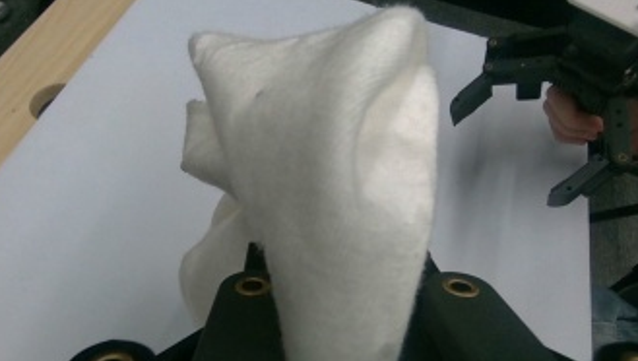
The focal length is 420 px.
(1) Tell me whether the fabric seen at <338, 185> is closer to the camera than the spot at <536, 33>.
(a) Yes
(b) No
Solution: a
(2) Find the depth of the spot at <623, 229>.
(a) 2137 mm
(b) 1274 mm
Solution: b
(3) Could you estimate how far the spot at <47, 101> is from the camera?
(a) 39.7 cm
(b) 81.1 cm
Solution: a
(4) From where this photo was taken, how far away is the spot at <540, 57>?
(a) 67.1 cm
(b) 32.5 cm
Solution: b
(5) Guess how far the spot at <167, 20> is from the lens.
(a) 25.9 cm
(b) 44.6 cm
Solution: b
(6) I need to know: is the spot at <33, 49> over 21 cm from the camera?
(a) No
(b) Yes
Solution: b
